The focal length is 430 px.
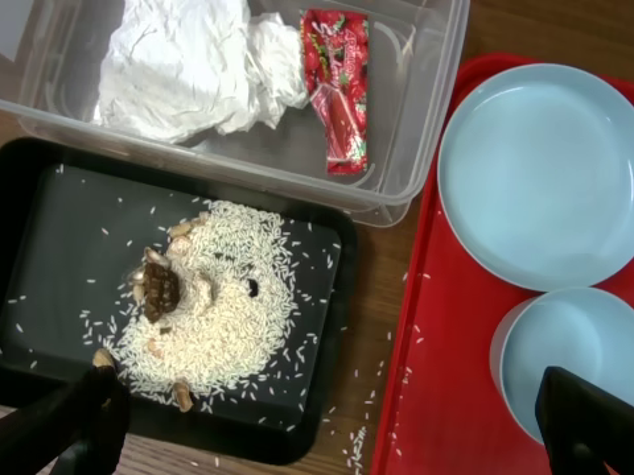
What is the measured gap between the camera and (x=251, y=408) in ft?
1.111

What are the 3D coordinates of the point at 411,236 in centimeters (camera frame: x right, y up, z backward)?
(7.8, 0.0, -35.1)

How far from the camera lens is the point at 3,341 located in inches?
13.40

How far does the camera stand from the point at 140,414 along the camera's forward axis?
0.330 metres

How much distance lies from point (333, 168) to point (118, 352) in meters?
0.222

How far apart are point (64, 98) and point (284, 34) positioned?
18.5 cm

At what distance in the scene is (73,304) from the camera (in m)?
0.342

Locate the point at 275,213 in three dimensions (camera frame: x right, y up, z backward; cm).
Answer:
(-3.3, 2.0, -34.8)

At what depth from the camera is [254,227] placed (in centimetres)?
34.6

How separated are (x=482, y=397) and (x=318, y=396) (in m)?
0.134

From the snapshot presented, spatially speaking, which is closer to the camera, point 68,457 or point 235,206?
point 68,457

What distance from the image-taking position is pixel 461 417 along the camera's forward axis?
1.116 ft

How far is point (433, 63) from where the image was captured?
341mm

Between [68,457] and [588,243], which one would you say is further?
[588,243]

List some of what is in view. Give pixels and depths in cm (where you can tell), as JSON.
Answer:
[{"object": "napkin", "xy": [196, 66], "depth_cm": 33.5}, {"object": "black tray", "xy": [42, 210], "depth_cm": 34.6}, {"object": "clear tub", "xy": [419, 79]}]

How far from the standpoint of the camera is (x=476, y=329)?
0.345 metres

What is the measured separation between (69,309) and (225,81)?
216mm
